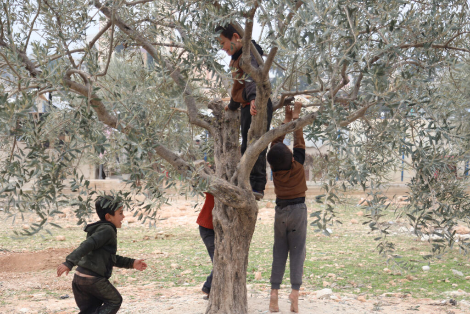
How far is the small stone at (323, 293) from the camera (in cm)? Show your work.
Edge pixels: (315, 295), (332, 292)
Actual span ≈ 24.0 cm
Span in pixels = √((332 − 315)² + (295 − 292)²) = 17 px
Focal length ≈ 450 px
Depth = focal length × actual span ÷ span in pixels = 450 × 24.0 ÷ 17 = 635.3 cm
